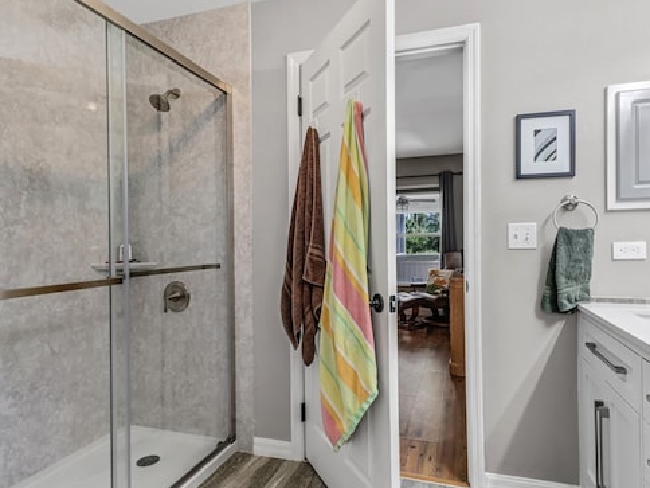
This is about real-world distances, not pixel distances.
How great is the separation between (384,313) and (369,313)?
0.06 meters

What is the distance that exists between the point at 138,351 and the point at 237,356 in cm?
53

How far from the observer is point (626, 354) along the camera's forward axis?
116cm

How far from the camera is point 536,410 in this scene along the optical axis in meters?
1.68

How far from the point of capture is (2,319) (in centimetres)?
178

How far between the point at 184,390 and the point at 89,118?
1.41m

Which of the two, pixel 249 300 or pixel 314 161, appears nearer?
pixel 314 161

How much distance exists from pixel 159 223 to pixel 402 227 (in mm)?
6190

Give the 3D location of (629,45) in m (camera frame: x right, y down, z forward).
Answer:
(1.29, -0.84, 1.60)

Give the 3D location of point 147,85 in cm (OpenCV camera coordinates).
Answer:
(-83, -74, 187)

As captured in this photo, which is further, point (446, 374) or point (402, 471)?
point (446, 374)

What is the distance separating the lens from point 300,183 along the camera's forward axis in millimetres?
1828

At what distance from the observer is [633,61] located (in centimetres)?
159

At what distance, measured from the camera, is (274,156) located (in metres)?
2.14

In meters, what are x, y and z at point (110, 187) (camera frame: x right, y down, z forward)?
(-0.91, -0.24, 1.69)

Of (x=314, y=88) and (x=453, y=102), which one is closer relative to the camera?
(x=314, y=88)

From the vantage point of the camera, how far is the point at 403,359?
3936mm

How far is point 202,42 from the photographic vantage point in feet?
7.54

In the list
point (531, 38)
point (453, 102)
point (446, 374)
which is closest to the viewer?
point (531, 38)

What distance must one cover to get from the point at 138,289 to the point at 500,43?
200 centimetres

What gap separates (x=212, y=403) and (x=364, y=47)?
6.24 feet

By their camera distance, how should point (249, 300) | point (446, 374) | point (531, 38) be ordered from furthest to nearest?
point (446, 374) → point (249, 300) → point (531, 38)

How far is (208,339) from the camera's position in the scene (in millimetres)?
2138
